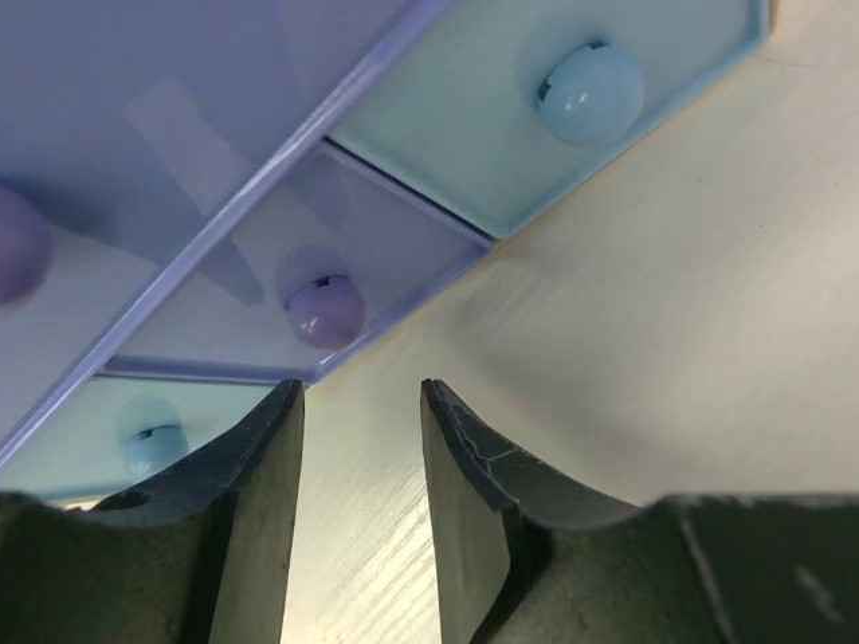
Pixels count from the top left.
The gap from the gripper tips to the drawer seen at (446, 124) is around 7 centimetres.
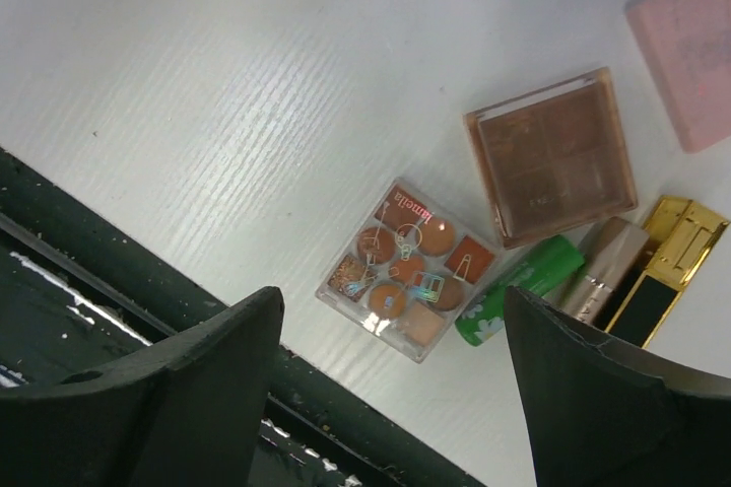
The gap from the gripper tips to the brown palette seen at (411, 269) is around 7 centimetres.
